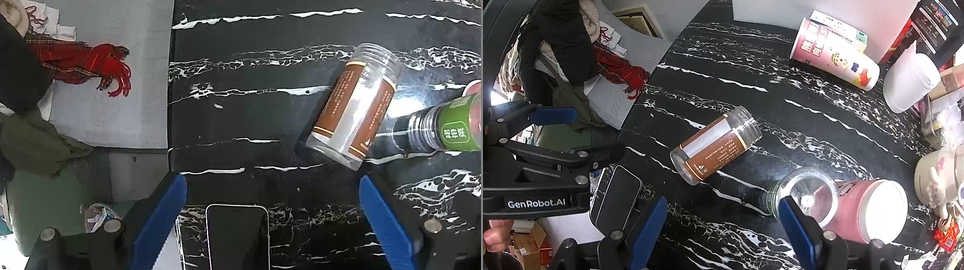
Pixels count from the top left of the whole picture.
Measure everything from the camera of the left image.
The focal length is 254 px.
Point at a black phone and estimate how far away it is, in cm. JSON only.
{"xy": [242, 253], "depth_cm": 26.1}
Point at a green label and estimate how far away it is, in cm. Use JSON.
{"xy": [463, 125], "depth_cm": 19.0}
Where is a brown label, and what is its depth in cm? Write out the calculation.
Position in the image: (341, 100)
Edges: (321, 135), (357, 61)
Span in the image = √((357 - 321)² + (135 - 61)²) = 82 px
Actual span ≈ 8.1 cm
Distance from the camera = focal length × actual span / span in the image = 254 × 8.1 / 82 = 25.1 cm
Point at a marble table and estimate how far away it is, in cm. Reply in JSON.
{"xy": [257, 44], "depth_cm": 30.8}
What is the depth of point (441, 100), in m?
0.28
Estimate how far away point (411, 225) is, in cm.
7.3
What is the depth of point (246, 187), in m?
0.28
